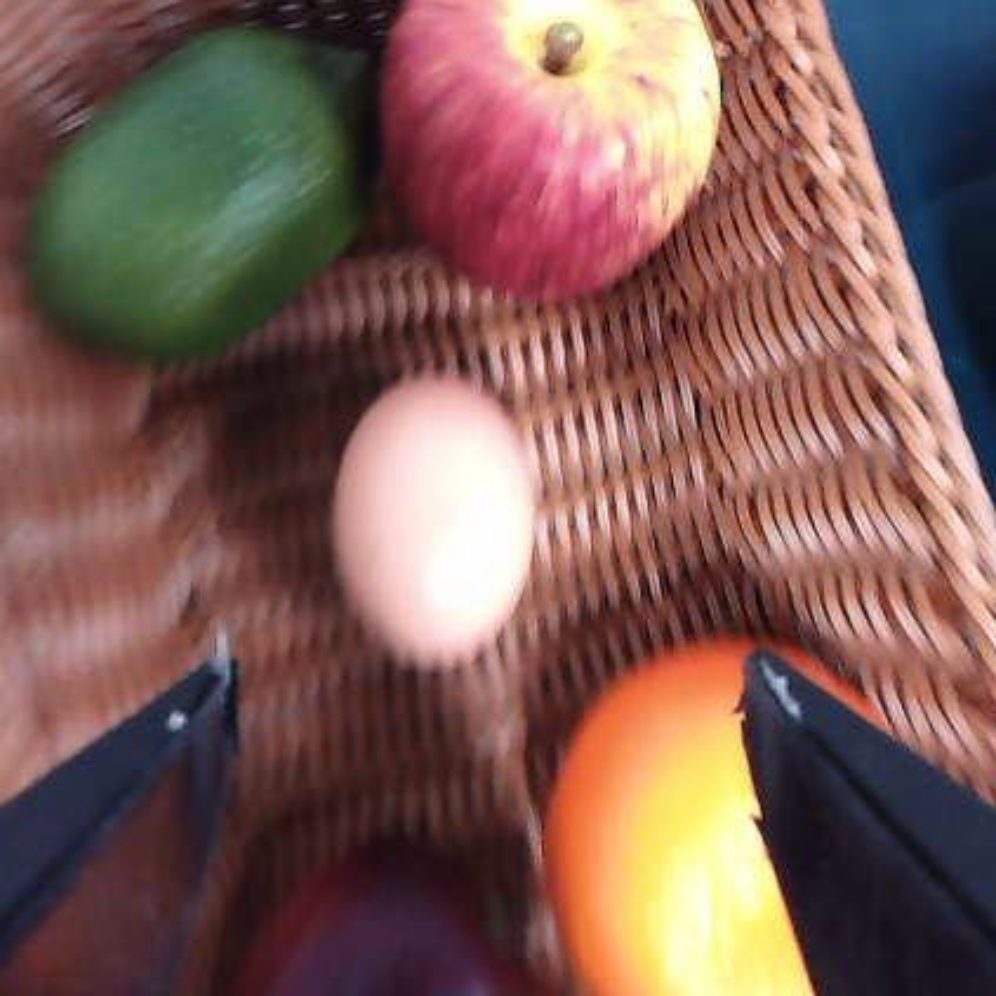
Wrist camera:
In a left-right flipped copy of this picture, which side would the red-yellow apple be on relative to the green fruit at column 213, row 184, right or left? Format: JSON
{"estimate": "left"}

Which direction, right or left as seen in the image, should the red-yellow apple be nudged to get it closer to the green fruit at column 213, row 184? Format: JSON
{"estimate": "left"}

